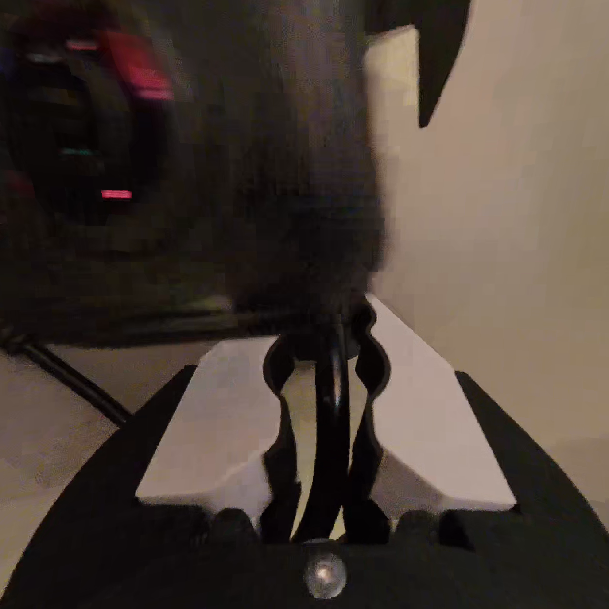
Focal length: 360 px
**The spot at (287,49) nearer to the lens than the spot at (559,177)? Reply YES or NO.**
YES

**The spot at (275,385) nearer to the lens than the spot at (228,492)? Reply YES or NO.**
NO

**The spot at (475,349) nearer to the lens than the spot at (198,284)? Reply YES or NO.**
NO

